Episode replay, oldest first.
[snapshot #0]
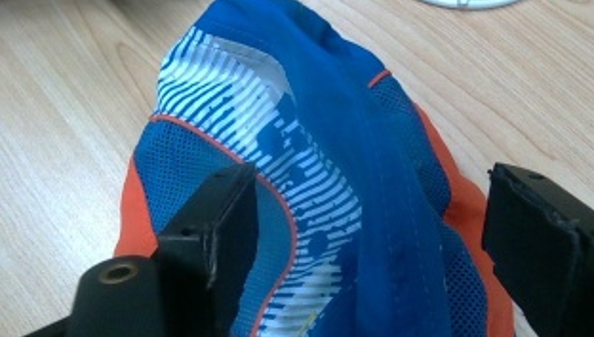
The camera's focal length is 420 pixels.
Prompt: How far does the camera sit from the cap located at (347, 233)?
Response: about 15.3 cm

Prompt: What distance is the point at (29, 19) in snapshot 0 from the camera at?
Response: about 25.1 cm

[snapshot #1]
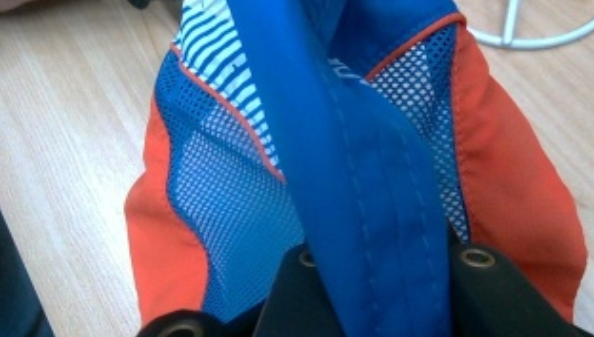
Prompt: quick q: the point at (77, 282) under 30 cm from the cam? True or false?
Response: true

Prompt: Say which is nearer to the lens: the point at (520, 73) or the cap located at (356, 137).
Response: the cap located at (356, 137)

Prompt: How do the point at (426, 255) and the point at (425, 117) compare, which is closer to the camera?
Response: the point at (426, 255)

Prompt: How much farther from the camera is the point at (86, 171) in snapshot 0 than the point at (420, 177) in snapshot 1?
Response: 14.9 cm

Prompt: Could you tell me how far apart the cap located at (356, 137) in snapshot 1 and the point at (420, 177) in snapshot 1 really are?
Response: about 1.4 cm

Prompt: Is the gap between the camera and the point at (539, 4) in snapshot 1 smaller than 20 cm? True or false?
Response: false

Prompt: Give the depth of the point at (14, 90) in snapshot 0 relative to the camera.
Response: about 23.7 cm

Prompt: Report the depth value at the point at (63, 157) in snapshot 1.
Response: about 24.9 cm

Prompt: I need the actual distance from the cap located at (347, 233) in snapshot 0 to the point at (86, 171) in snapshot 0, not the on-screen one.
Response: about 14.4 cm

